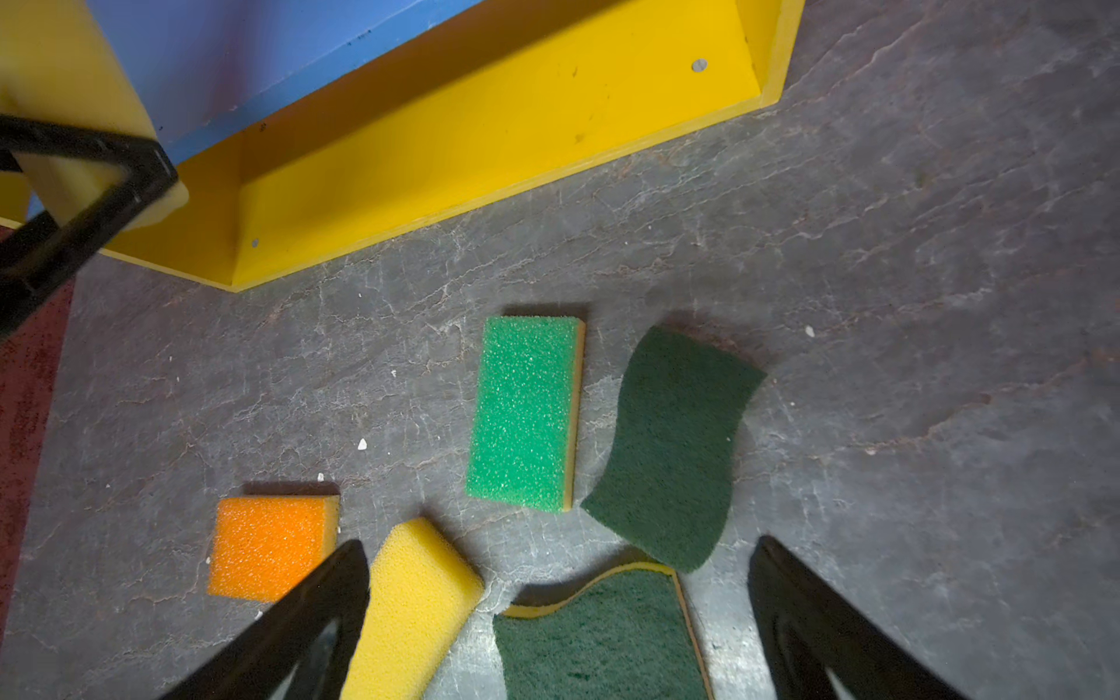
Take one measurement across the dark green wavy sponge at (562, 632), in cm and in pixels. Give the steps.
Actual span ≈ 11.1 cm
Edge pixels: (494, 632), (690, 632)
Span in pixels = 690 − 494 = 196 px
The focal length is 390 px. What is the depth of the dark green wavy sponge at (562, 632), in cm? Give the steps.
Depth = focal length × actual span ÷ span in pixels = 390 × 11.1 ÷ 196 = 22.1 cm
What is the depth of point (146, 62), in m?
0.25
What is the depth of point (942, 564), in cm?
18.7
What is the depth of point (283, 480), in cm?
34.0
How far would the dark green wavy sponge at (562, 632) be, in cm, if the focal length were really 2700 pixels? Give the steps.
Depth = focal length × actual span ÷ span in pixels = 2700 × 11.1 ÷ 196 = 152.9 cm
